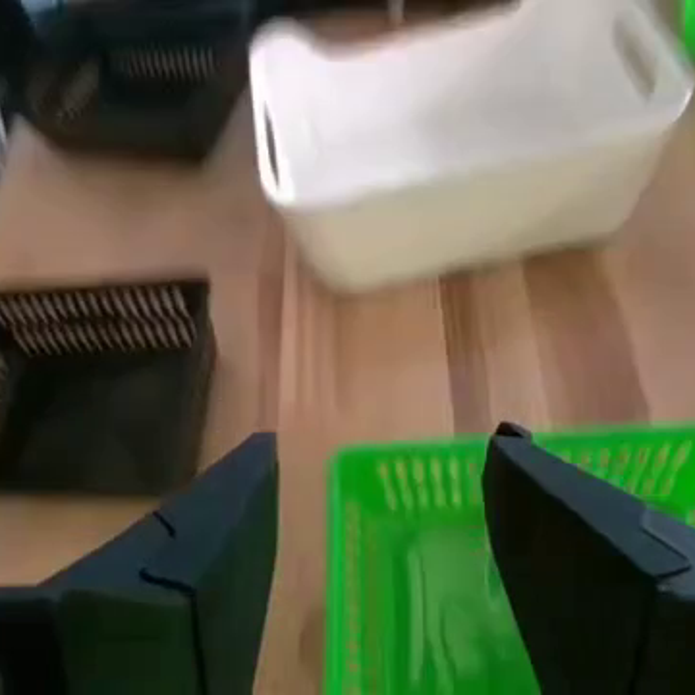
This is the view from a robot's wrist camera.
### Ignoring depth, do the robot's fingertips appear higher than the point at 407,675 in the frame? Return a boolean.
True

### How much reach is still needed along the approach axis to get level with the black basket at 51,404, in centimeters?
22.2

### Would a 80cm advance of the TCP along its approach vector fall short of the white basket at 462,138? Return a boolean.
False

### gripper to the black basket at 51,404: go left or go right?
left

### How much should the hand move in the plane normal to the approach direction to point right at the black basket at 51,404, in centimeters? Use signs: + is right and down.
[-16.6, 9.7]

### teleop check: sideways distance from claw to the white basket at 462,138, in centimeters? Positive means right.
7.5

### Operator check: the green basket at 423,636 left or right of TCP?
right

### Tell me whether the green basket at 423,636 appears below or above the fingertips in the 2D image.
Below

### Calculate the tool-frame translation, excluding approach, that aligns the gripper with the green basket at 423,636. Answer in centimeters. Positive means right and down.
[2.9, 14.6]

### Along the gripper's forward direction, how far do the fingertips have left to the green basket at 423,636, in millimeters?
104

